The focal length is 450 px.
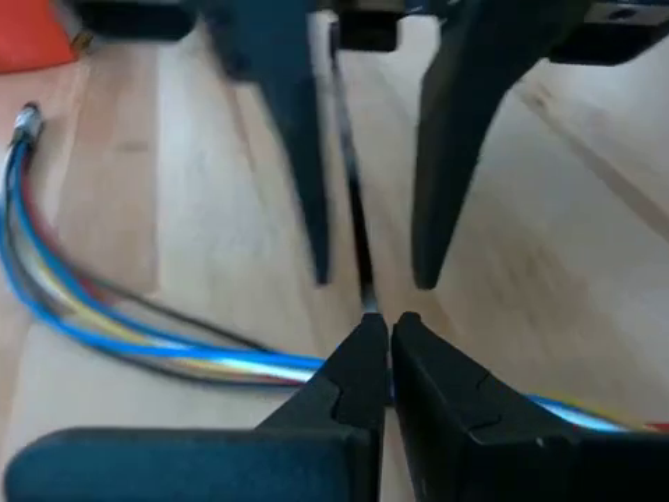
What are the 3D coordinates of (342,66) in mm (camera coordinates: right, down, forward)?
(5, -105, 256)

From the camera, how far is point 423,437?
0.241 ft

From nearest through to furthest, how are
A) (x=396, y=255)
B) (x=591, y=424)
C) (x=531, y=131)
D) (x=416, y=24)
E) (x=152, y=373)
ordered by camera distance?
(x=591, y=424) → (x=152, y=373) → (x=396, y=255) → (x=531, y=131) → (x=416, y=24)

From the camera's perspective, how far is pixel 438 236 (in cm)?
11.3

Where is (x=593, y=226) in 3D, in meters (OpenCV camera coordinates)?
(0.090, -0.008, 0.154)

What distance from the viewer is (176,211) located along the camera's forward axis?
0.186m

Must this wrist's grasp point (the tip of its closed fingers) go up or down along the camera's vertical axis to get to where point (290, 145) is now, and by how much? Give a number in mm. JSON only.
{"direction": "up", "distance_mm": 46}

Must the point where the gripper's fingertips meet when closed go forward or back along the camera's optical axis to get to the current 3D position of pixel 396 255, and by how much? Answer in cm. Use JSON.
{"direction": "forward", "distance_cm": 4.6}

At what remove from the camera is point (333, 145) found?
205 millimetres

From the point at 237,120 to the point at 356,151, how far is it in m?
0.069

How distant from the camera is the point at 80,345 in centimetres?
14.6

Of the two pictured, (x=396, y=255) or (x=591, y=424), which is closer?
(x=591, y=424)

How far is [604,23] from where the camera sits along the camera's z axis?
0.467 ft

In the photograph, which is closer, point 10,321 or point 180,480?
point 180,480

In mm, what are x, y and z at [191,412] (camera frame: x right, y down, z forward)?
(-40, 45, 125)

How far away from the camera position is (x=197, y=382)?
0.132 meters

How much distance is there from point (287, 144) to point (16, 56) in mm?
292

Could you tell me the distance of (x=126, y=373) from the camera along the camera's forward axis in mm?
136

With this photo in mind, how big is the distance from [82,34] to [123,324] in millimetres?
258

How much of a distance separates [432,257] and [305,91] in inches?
2.03

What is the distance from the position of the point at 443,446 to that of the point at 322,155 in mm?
74

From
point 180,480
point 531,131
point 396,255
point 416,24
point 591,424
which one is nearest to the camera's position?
point 180,480

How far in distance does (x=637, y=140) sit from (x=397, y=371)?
6.39 inches

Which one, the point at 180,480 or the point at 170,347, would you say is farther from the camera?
the point at 170,347

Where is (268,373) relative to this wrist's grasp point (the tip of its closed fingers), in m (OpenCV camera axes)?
(-0.031, 0.015, 0.020)

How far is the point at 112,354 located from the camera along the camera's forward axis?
14.2 cm

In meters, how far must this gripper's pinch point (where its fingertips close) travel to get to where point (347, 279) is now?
0.044
